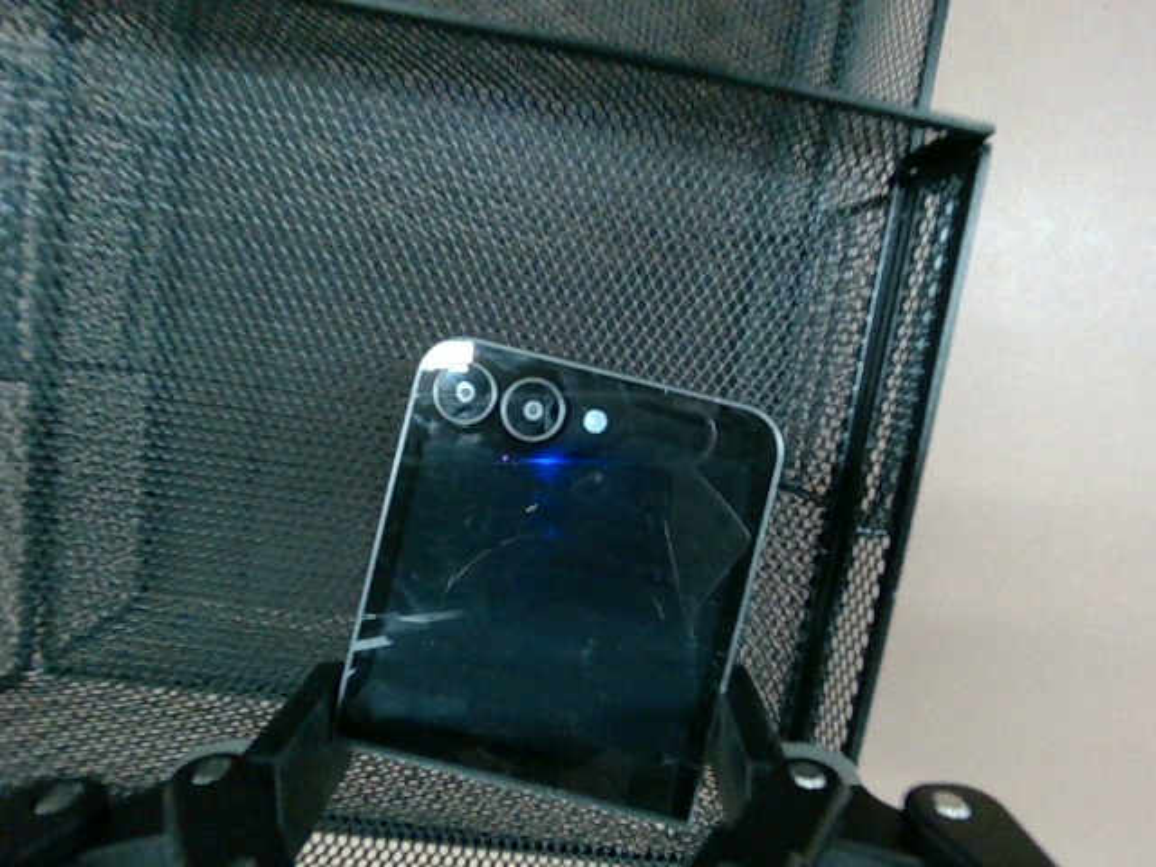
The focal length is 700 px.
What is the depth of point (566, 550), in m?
0.138
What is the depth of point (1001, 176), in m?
0.295
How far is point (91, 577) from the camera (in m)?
0.260
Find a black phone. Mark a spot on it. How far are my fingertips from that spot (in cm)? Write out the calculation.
Where the fingertips would meet: pixel (536, 690), depth ≈ 16.4 cm
Black phone: pixel (575, 513), depth ≈ 13.8 cm
Ahead = object depth − fingertip depth = 13.8 − 16.4 = -2.6 cm
Right of the fingertips ≈ 0.9 cm
Down from the fingertips ≈ -4.4 cm
Total distance = √(ahead² + right² + down²) = √((-2.6)² + 0.9² + (-4.4)²) = 5.2 cm
